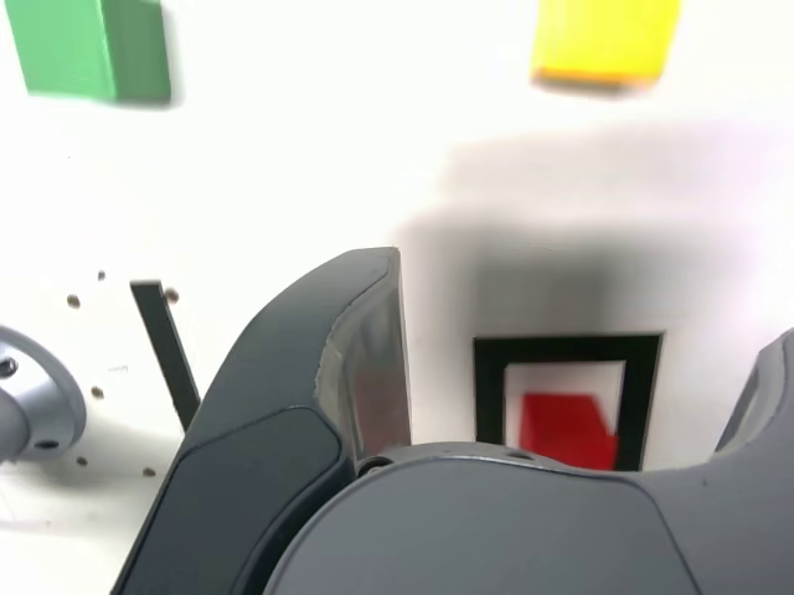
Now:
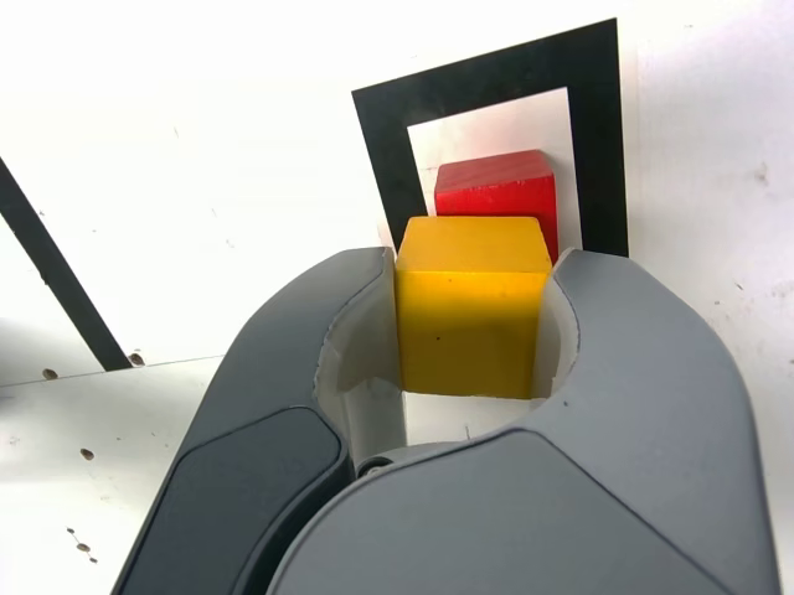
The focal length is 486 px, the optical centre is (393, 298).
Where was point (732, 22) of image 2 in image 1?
[736, 349]
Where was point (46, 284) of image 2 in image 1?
[175, 410]
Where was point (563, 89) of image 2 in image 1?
[623, 361]
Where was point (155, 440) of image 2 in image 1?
hidden
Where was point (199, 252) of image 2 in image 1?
hidden
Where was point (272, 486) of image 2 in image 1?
on the gripper
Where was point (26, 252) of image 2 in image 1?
[167, 386]
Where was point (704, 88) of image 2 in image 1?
[712, 380]
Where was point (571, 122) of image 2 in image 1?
[622, 382]
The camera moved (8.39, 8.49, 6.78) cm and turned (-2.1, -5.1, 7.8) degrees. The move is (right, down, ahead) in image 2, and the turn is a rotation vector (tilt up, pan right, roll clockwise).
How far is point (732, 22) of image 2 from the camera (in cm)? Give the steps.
In image 1: (736, 349)
Lens distortion: small
Without the rotation = (736, 349) rotated by (2.1, 5.1, -7.8) degrees = (808, 281)
Shift in y = 281 - 22 = 259 px
Pixels from centre = 281 - 298 = -17 px
Depth = (focal length · move down - pixels from centre · move ahead) / shift = (486 · 8.49 - (-17) · 6.78) / 259 = (4126.14 - (-115.26)) / 259 = 4241.4 / 259 = 16.4 cm
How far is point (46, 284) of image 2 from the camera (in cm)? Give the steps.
In image 1: (175, 410)
Lens distortion: small
Without the rotation = (175, 410) rotated by (2.1, 5.1, -7.8) degrees = (242, 412)
Shift in x = 242 - 46 = 196 px
Pixels from centre = 242 - 393 = -151 px
Depth = (focal length · move right - pixels from centre · move ahead) / shift = (486 · 8.39 - (-151) · 6.78) / 196 = (4077.54 - (-1023.78)) / 196 = 5101.32 / 196 = 26.0 cm
